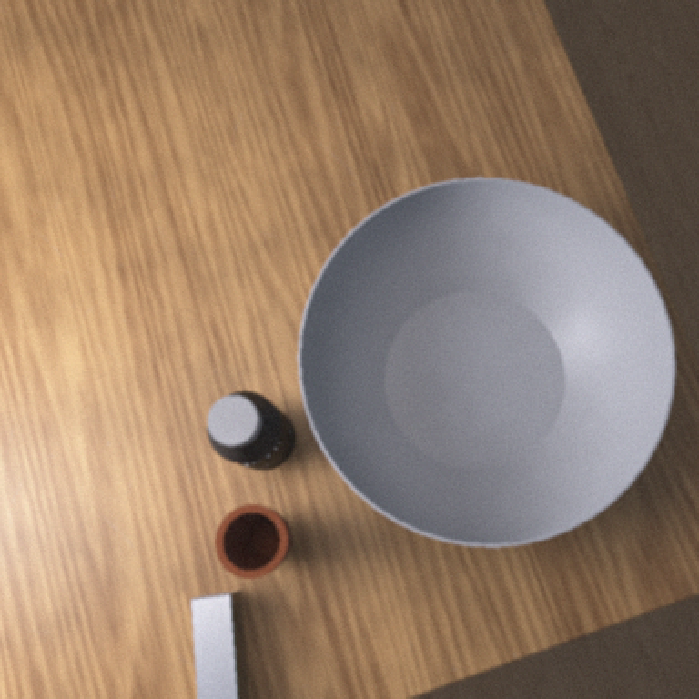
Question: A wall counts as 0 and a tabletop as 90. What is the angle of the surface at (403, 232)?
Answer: 23°.

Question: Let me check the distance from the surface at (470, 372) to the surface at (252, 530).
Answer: 19 cm.

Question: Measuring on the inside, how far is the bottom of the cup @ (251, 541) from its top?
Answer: 6 cm.

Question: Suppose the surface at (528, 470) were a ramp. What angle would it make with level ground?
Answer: 38°.

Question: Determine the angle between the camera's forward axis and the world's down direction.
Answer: 13°.

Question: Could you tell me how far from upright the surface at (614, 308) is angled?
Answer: 31°.

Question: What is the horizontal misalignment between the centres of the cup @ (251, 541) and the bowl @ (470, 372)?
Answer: 19 cm.

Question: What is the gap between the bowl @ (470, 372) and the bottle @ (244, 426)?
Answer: 2 cm.

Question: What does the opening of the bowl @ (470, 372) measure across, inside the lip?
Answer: 24 cm.

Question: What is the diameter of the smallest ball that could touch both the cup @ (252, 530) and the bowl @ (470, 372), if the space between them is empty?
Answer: 5 cm.

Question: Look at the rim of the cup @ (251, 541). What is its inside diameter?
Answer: 4 cm.

